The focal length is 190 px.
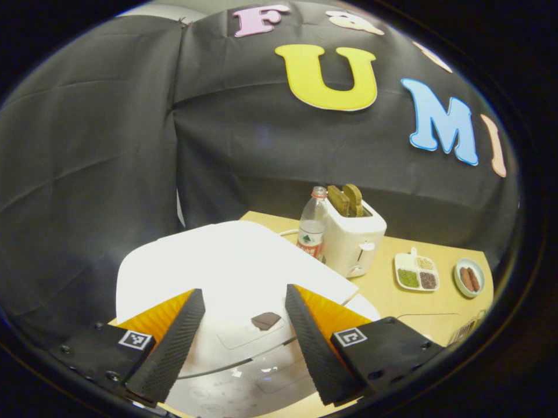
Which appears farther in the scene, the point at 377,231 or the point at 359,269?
the point at 359,269

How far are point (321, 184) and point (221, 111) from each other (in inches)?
19.30

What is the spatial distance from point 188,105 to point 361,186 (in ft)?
2.56

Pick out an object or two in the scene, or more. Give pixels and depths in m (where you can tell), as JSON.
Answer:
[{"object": "water bottle", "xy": [311, 229]}, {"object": "white toaster", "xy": [350, 237], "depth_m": 0.391}, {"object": "white rice cooker", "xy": [232, 261]}]

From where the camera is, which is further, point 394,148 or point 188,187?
point 188,187

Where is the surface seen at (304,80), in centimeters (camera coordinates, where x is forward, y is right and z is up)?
(46.9, 11.0, 47.6)

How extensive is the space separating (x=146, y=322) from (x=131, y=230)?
727 millimetres

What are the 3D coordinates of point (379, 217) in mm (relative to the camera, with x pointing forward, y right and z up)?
(415, 255, -24)

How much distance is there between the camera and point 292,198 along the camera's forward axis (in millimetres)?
681

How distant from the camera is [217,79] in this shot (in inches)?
21.32

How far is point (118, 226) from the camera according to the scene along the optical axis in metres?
0.52

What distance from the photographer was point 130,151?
1.680ft

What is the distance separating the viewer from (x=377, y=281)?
42.9 cm

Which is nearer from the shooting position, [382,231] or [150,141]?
[382,231]

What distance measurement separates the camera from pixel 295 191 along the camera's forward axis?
664mm

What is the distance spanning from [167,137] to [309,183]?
65.4cm

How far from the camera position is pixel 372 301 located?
369 mm

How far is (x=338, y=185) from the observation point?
1.986 ft
